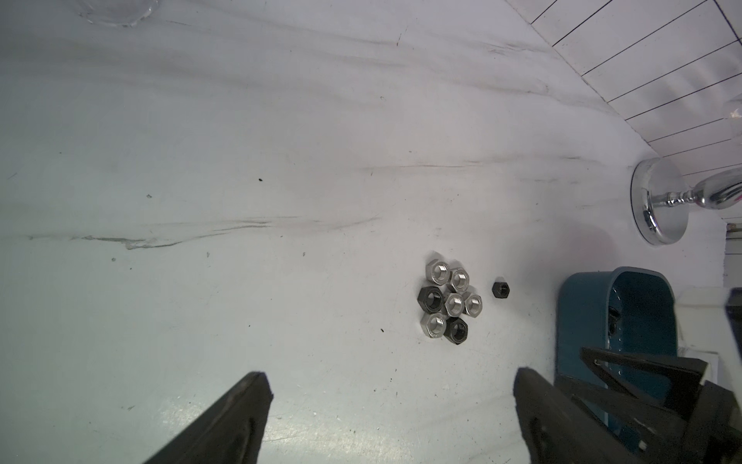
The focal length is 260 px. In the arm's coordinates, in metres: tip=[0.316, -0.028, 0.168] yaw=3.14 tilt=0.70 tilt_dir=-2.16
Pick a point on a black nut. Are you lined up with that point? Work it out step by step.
Black nut: pixel (431, 295)
Going straight down, the gripper lands at: (309, 309)
Error right in the image ~ 0.126 m
Error up in the image ~ 0.005 m
Image right, in the arm's axes = (cos(yaw), sin(yaw)) = (cos(3.14), sin(3.14)) = (-1.000, 0.002)
Image up, in the arm's axes = (-sin(yaw), cos(yaw)) = (-0.002, -1.000)
Move = error right * image right + error up * image up = 0.126 * (-1.000, 0.002) + 0.005 * (-0.002, -1.000) = (-0.126, -0.005) m
New position = tip + move = (0.316, -0.028) + (-0.126, -0.005) = (0.190, -0.033) m
Distance to move = sqrt((-0.126)**2 + (-0.005)**2) = 0.126 m
Lined up (within 0.02 m)? 0.126 >= 0.02, so no
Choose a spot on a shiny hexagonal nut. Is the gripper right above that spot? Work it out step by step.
Shiny hexagonal nut: pixel (434, 324)
Going straight down, the gripper lands at: (309, 309)
Error right in the image ~ 0.129 m
Error up in the image ~ -0.024 m
Image right, in the arm's axes = (cos(yaw), sin(yaw)) = (cos(3.14), sin(3.14)) = (-1.000, 0.002)
Image up, in the arm's axes = (-sin(yaw), cos(yaw)) = (-0.002, -1.000)
Move = error right * image right + error up * image up = 0.129 * (-1.000, 0.002) + (-0.024) * (-0.002, -1.000) = (-0.129, 0.024) m
New position = tip + move = (0.316, -0.028) + (-0.129, 0.024) = (0.187, -0.004) m
Distance to move = sqrt((-0.129)**2 + 0.024**2) = 0.131 m
Lined up (within 0.02 m)? 0.131 >= 0.02, so no
